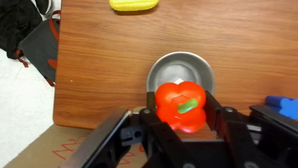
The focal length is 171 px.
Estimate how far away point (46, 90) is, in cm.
112.4
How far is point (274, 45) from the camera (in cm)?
34.9
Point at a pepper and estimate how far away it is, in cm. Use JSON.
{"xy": [169, 116], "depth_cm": 14.9}
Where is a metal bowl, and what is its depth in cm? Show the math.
Location: (155, 72)
Edges: (149, 71), (213, 73)
Apparent size = sqrt((213 - 149)^2 + (73 - 71)^2) = 64 px
Physical size: about 11.4 cm
Distance = focal length * physical size / apparent size = 171 * 11.4 / 64 = 30.5 cm
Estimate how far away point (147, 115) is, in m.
0.120
